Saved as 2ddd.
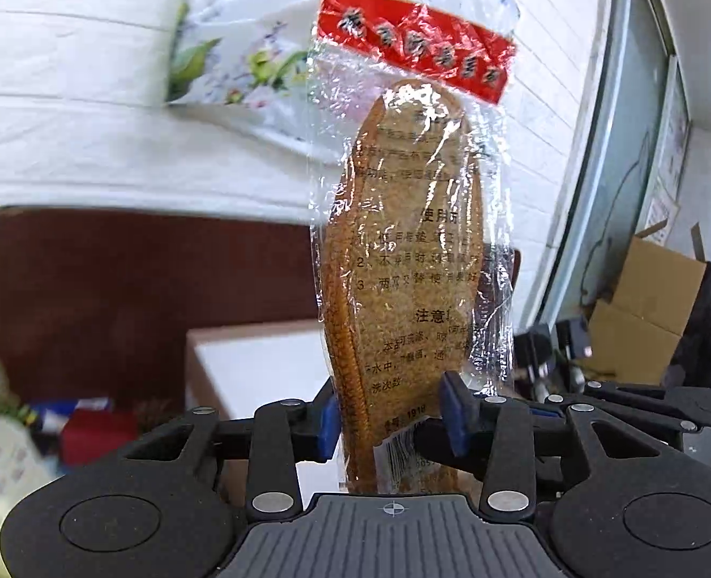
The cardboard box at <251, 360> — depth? ~426 millimetres
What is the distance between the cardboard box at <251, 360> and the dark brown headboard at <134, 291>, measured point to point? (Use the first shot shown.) ~150 millimetres
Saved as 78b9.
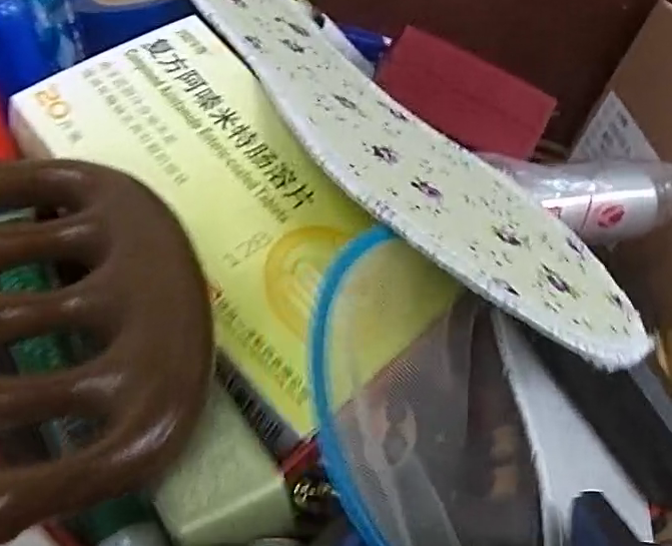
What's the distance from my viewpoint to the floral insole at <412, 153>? ~214 millimetres
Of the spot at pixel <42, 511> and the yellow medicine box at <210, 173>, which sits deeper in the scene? The yellow medicine box at <210, 173>
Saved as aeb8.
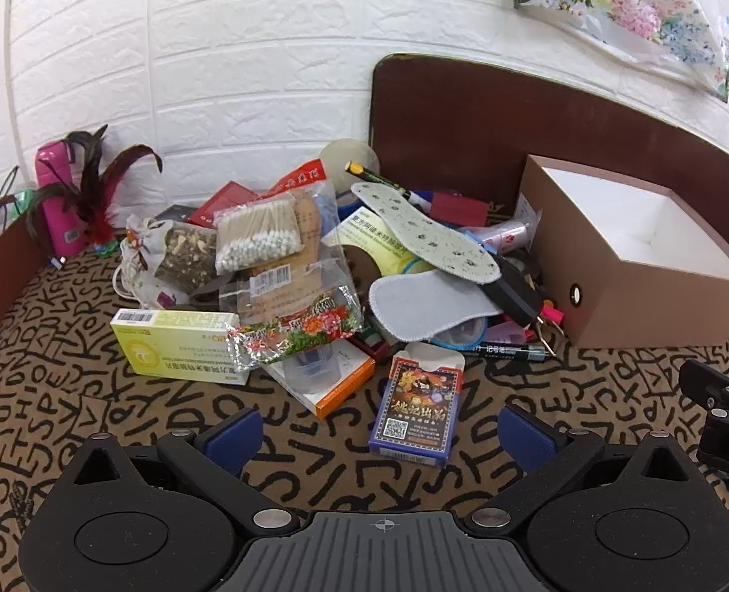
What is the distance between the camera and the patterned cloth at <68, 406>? ~265 millimetres
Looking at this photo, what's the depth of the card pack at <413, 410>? ~273 millimetres
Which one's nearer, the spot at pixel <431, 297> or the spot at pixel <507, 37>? The spot at pixel <431, 297>
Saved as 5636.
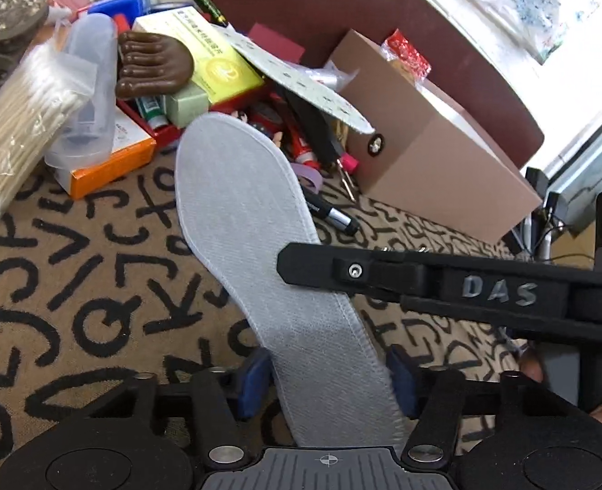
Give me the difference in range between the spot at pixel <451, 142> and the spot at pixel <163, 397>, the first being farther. ~215 millimetres
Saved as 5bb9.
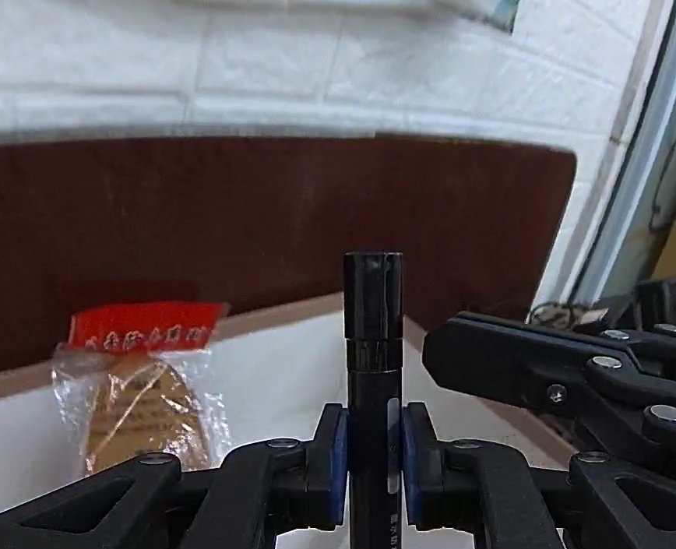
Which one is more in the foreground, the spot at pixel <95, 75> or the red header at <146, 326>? The spot at pixel <95, 75>
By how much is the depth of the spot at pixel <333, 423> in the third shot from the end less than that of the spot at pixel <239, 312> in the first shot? 140 millimetres
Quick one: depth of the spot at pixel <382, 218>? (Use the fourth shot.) ~333 millimetres
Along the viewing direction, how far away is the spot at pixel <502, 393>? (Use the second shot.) ~182 millimetres
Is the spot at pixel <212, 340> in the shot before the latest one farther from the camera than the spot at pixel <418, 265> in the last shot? No
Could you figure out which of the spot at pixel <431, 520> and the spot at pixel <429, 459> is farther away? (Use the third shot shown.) The spot at pixel <429, 459>
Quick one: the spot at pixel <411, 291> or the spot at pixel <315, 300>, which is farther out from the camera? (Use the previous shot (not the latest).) The spot at pixel <315, 300>
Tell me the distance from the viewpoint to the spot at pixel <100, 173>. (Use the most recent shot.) ~263 millimetres
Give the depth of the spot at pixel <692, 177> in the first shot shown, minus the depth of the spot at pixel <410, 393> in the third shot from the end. 1593 millimetres
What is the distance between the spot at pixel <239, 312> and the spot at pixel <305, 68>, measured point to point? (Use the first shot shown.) ~263 millimetres
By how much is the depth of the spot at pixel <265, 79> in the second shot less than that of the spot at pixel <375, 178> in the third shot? 249 millimetres
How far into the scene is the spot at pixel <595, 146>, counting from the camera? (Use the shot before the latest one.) ~792 millimetres
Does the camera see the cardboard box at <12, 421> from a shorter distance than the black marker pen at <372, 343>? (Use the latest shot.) No
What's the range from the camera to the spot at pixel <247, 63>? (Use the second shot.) ~216 millimetres
